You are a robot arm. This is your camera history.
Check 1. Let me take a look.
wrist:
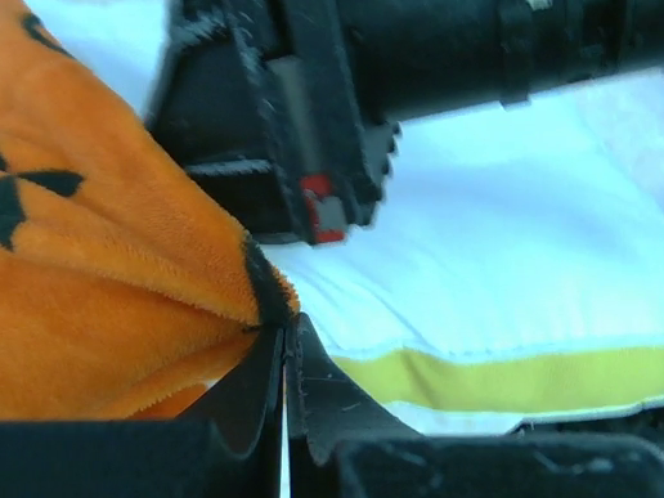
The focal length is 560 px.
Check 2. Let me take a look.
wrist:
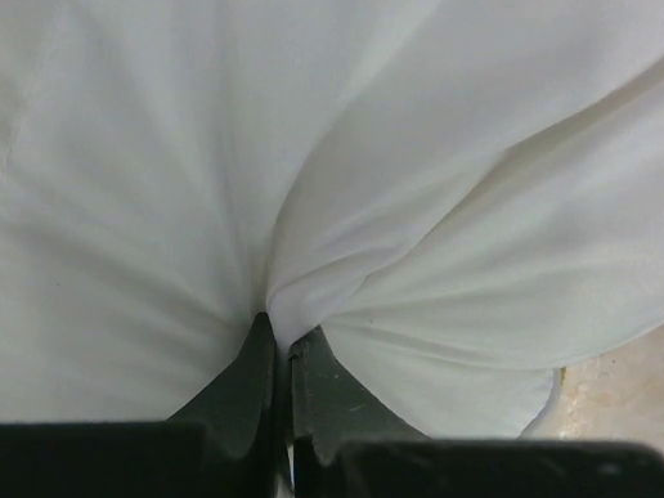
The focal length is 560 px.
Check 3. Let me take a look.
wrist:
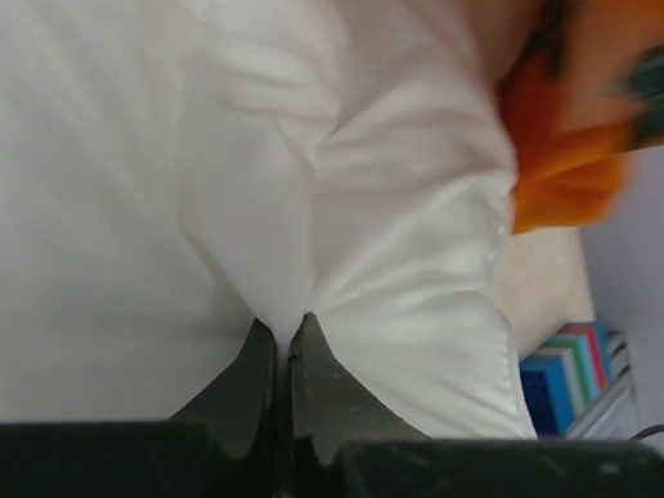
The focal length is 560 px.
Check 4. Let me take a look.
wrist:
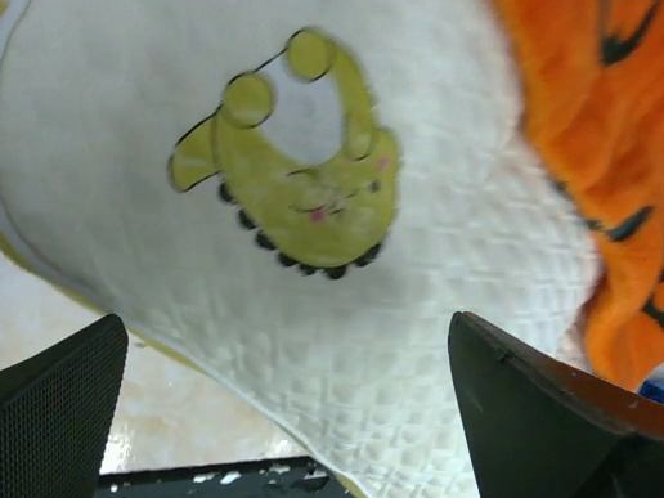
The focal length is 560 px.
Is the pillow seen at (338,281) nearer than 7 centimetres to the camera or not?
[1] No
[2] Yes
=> 1
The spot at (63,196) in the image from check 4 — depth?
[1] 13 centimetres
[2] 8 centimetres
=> 1
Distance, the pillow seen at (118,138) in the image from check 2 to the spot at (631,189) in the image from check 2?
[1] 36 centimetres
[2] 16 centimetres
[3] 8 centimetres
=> 2
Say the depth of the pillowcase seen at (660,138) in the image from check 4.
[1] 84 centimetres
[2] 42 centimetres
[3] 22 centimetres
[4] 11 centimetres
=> 3
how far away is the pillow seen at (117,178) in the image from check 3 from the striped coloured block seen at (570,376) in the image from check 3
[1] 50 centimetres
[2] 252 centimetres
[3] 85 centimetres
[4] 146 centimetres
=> 1
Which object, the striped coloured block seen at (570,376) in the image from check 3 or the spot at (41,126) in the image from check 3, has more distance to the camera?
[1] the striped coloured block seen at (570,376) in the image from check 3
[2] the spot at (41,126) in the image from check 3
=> 1
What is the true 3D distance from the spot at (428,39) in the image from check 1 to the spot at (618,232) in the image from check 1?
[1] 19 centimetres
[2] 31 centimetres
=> 1
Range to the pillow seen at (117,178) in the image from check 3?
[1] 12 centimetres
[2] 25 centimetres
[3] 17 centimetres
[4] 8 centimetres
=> 3
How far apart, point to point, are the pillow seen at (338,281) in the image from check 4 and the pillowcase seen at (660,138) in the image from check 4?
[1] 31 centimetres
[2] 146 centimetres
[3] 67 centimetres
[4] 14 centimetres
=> 4
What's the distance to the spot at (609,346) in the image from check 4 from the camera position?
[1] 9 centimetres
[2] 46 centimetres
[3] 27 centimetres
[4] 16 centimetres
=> 3
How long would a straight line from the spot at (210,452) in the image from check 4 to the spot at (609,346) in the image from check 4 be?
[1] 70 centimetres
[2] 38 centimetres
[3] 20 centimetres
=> 3
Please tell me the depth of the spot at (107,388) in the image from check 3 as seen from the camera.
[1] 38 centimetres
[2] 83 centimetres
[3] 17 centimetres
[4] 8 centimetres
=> 3
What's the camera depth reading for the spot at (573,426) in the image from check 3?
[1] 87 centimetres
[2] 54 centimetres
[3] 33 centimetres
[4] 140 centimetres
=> 2
